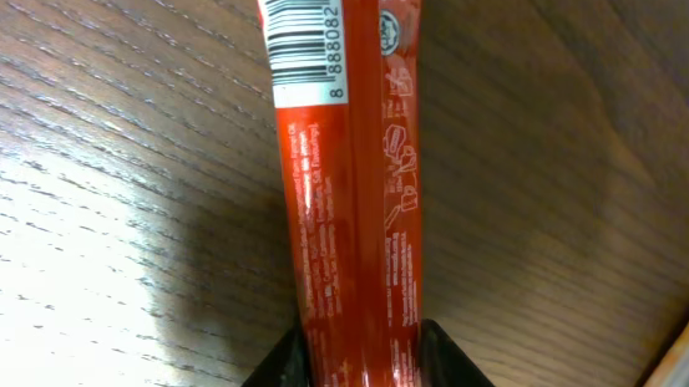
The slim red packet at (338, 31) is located 7.0 cm from the end effector's fingertips.
